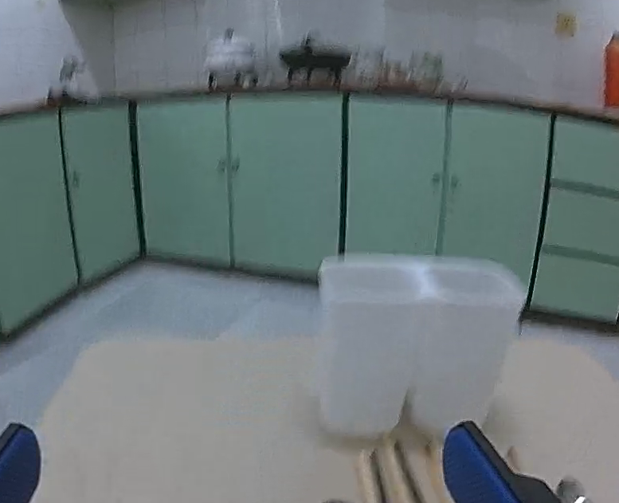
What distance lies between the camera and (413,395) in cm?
35.4

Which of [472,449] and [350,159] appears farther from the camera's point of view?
[350,159]

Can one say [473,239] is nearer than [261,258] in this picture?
Yes

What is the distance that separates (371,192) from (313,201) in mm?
226

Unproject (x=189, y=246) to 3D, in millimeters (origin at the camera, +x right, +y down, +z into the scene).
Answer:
(-521, -24, 2089)

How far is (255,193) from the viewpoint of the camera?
1.91m

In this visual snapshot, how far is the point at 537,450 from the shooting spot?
337 millimetres

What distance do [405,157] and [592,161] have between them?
668 mm

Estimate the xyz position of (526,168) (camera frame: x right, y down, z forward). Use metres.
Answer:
(0.745, -0.290, 1.546)

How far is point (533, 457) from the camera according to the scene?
0.33 metres

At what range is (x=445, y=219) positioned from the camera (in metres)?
1.70

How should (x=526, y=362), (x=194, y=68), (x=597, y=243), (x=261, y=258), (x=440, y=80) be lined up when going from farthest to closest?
(x=194, y=68)
(x=261, y=258)
(x=440, y=80)
(x=597, y=243)
(x=526, y=362)

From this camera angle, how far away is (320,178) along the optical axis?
5.924ft

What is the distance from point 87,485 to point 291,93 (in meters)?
1.63

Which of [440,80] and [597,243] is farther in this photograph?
[440,80]

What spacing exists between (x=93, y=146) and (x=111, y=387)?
161.6cm

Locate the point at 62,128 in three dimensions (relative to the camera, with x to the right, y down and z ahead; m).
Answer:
(-0.880, -0.466, 1.582)

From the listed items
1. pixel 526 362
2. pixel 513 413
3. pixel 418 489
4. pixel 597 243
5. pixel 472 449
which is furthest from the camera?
pixel 597 243

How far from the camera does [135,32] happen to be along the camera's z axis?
8.019ft

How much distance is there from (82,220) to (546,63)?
6.766 feet

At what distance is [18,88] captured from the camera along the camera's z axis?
1882mm

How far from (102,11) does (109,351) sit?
2.57 meters

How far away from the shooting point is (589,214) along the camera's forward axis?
59.29 inches
